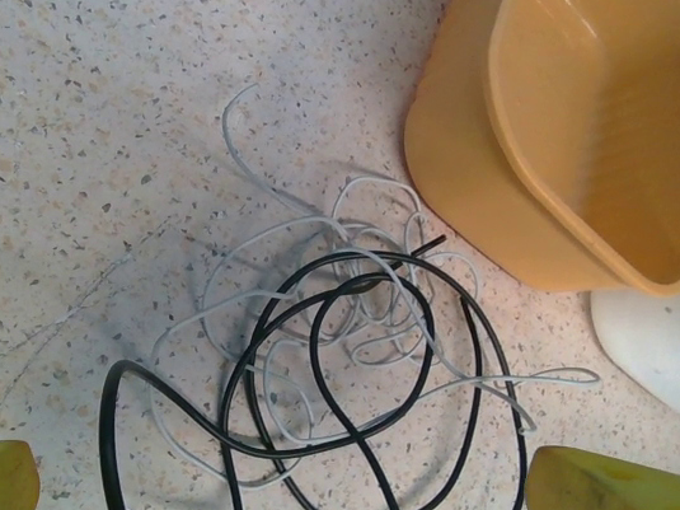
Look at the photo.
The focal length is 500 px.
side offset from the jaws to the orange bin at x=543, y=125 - 16.4 cm to the right
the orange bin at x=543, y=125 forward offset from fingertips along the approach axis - 25.8 cm
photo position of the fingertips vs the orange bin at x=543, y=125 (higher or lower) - lower
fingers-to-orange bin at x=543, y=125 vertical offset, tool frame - 2.4 cm up
